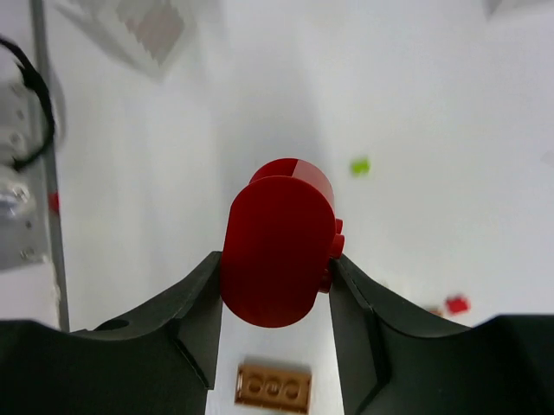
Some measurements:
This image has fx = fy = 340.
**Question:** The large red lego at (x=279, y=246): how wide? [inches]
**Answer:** 1.7in.

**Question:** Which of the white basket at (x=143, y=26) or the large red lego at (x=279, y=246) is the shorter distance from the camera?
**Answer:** The large red lego.

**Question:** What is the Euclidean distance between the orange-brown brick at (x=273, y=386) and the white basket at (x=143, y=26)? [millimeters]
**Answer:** 332mm.

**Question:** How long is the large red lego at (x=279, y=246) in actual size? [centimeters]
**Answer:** 6.8cm.

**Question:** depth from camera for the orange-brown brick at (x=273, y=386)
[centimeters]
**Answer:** 28.7cm.

